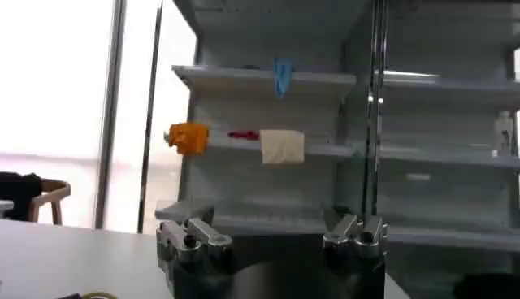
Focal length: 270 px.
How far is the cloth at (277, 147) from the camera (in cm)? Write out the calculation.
Real span ≈ 19.1 cm
Opposite edges: (262, 147), (304, 147)
Span in the image = 304 − 262 = 42 px
Depth = focal length × real span / span in the image = 270 × 19.1 / 42 = 122.8 cm
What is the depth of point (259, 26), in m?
1.541
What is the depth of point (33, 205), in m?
1.389
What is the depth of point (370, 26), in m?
1.129
